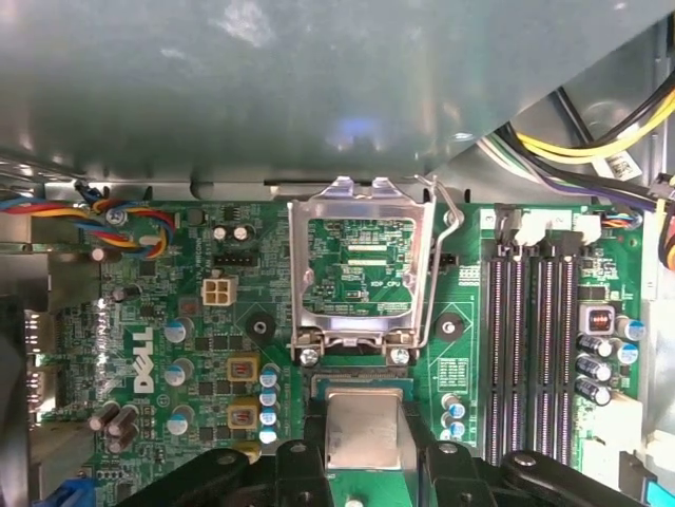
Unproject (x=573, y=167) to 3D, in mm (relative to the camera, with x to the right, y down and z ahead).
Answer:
(98, -38, 173)

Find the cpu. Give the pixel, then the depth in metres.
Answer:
(364, 424), 0.158 metres

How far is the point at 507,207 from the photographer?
0.159 metres

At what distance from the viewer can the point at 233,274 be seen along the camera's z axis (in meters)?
0.163

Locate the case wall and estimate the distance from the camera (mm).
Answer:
(265, 86), 67 mm

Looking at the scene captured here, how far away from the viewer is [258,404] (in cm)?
16.0

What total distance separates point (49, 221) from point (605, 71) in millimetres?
226

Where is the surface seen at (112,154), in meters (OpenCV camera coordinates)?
(-0.065, -0.030, 0.119)

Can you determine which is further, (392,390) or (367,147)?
(392,390)

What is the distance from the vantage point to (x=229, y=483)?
0.313 feet

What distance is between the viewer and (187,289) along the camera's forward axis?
6.41 inches

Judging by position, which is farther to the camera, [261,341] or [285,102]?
[261,341]

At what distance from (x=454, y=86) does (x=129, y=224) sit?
0.138m

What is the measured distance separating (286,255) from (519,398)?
0.356 ft

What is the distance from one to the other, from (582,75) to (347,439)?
0.585ft

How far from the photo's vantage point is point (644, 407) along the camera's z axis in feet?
0.592

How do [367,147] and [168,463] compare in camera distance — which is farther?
[168,463]

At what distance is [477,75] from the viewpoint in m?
0.061

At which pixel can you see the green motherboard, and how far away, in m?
(191, 318), 0.163 m

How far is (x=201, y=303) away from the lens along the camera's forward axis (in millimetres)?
163
